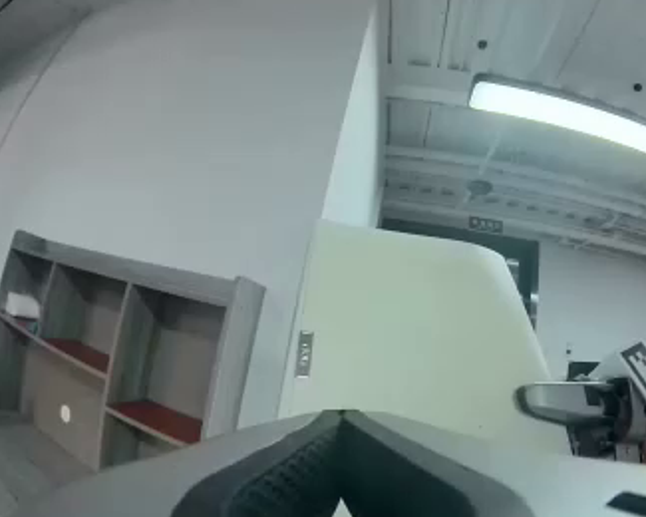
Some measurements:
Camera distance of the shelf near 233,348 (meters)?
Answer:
0.557 m
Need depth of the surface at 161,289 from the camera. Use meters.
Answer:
0.608 m
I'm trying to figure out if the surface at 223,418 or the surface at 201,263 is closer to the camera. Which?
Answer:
the surface at 223,418
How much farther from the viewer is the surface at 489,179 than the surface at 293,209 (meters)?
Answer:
1.790 m
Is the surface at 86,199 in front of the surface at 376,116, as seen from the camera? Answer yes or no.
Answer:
yes
